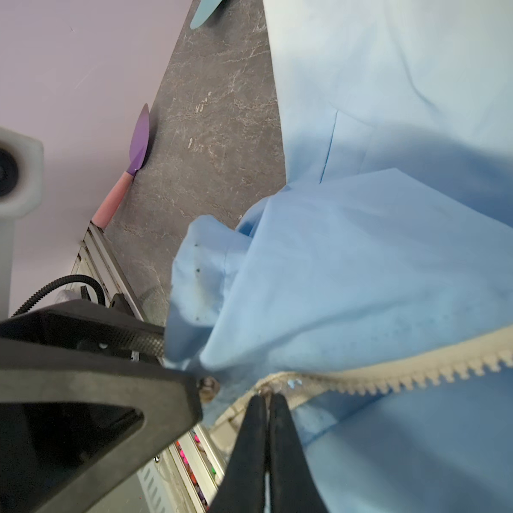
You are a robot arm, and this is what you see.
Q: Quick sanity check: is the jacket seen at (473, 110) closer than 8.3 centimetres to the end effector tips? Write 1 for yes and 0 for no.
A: 0
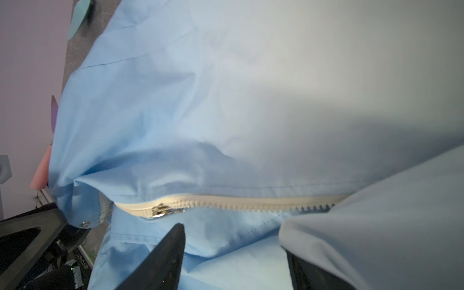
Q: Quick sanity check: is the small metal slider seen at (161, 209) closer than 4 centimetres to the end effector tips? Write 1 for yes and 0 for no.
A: 0
